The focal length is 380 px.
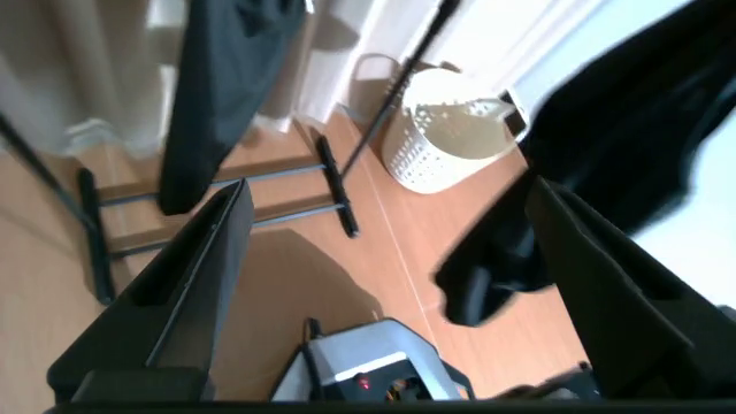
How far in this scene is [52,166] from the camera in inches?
42.21

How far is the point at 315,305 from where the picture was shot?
1187 millimetres

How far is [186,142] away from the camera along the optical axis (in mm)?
443

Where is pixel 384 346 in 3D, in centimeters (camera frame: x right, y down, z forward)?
(5.3, 35.9, 96.1)

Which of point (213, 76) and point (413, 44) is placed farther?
point (413, 44)

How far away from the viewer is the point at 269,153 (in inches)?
52.55

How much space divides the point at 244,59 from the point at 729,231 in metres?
1.52

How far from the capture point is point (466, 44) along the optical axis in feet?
4.45

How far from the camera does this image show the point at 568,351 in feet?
4.79

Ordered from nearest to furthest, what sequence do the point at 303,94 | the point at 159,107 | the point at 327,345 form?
the point at 327,345 → the point at 159,107 → the point at 303,94

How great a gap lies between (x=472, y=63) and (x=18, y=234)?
157.8 cm

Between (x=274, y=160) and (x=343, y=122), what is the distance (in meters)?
0.34

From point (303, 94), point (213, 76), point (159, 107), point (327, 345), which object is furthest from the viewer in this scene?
point (303, 94)

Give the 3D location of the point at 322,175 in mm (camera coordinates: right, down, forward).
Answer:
(-152, -116, 1371)

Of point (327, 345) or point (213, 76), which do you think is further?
point (327, 345)

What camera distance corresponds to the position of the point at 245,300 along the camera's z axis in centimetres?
112.1

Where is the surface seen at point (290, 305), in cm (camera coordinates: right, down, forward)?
(-22.9, 30.5, 116.1)

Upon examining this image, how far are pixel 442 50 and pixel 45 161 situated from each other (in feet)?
4.20

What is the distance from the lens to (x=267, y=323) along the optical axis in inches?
44.04

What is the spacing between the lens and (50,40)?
792mm

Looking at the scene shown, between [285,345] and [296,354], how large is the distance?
0.796 feet

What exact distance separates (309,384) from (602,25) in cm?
156.2
